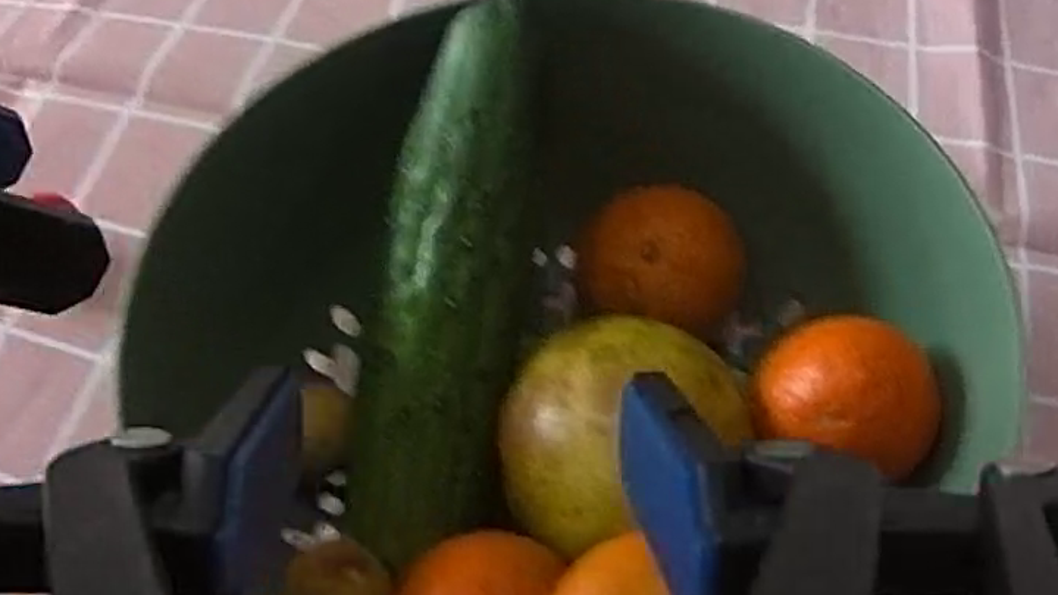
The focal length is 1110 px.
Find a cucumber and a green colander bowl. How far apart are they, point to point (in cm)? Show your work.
Cucumber: pixel (460, 232), depth ≈ 25.4 cm
Green colander bowl: pixel (923, 203), depth ≈ 24.5 cm
Difference in the image plane ≈ 10.9 cm
Depth difference = 25.4 - 24.5 = 0.9 cm
Distance = √(difference in the image plane² + depth difference²) = √(10.9² + 0.9²) = 10.9 cm
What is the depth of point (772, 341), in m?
0.295
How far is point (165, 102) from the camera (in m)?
0.383
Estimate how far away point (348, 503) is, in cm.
24.8
